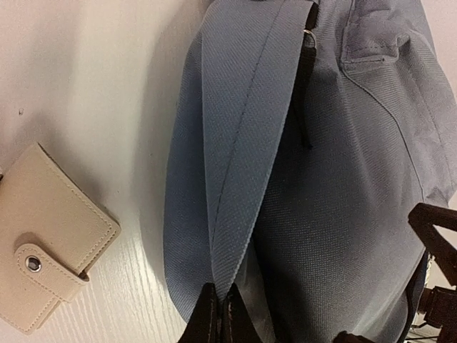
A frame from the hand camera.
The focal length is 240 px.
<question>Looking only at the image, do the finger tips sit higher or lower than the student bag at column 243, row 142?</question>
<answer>Lower.</answer>
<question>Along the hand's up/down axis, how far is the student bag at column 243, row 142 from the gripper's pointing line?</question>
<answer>57 mm up.</answer>
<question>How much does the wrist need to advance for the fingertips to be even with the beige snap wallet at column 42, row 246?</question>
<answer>14 mm.</answer>
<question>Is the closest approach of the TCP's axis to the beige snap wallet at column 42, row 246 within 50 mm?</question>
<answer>Nope.</answer>
